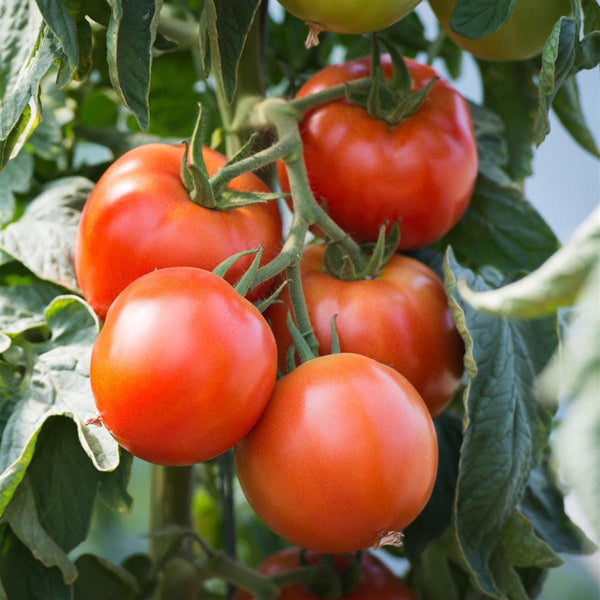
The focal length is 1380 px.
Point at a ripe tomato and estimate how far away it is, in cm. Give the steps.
Location: (163, 224)
Edge pixels: (77, 236), (277, 210)
Apparent span = sqrt((277 - 77)**2 + (236 - 210)**2) = 202 px
Actual span ~ 7.2 cm
Depth = focal length * actual span / apparent span = 1380 * 7.2 / 202 = 49.2 cm
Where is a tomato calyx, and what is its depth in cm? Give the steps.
Location: (390, 90)
Edge pixels: (374, 35), (397, 124)
Apparent span = sqrt((397 - 374)**2 + (124 - 35)**2) = 92 px
Actual span ~ 3.6 cm
Depth = focal length * actual span / apparent span = 1380 * 3.6 / 92 = 54.0 cm
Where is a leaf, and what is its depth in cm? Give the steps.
Location: (495, 419)
Edge pixels: (489, 593), (498, 278)
Apparent span = sqrt((498 - 489)**2 + (593 - 278)**2) = 315 px
Actual span ~ 11.7 cm
Depth = focal length * actual span / apparent span = 1380 * 11.7 / 315 = 51.3 cm
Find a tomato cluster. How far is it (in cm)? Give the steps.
Location: (235, 355)
Edge pixels: (291, 595), (323, 71)
Apparent span = sqrt((323 - 291)**2 + (595 - 71)**2) = 525 px
Actual span ~ 17.8 cm
Depth = focal length * actual span / apparent span = 1380 * 17.8 / 525 = 46.8 cm
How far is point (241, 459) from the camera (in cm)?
47.7
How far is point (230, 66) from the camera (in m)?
0.488
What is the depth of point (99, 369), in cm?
45.1
